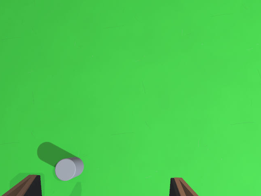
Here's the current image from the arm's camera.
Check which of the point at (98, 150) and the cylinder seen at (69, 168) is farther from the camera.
the point at (98, 150)
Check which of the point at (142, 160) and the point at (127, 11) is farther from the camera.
the point at (127, 11)
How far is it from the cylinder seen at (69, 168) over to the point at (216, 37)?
about 315 millimeters
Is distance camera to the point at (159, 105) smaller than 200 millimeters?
no
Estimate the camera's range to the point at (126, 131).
about 356 millimeters
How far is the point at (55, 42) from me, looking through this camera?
about 395 millimeters
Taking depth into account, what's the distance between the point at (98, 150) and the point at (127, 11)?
about 248 millimeters
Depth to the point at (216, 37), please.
about 382 millimeters
